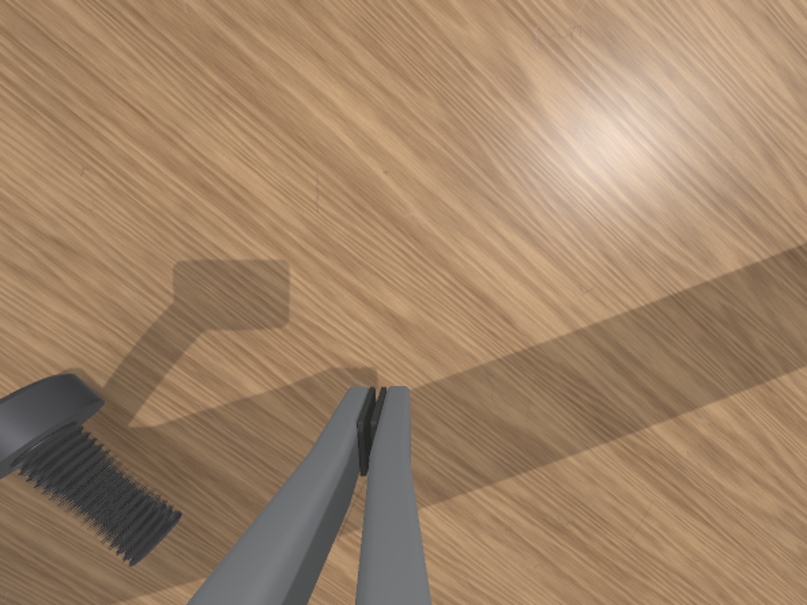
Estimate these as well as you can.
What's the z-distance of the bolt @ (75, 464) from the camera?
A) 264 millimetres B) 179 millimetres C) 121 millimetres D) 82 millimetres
C
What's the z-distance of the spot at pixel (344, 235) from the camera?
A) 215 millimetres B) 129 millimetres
B
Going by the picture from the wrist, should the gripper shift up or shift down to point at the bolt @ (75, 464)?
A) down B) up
A
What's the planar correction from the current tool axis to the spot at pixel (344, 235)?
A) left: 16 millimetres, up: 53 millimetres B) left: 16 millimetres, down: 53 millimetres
A
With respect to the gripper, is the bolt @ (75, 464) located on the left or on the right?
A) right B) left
B
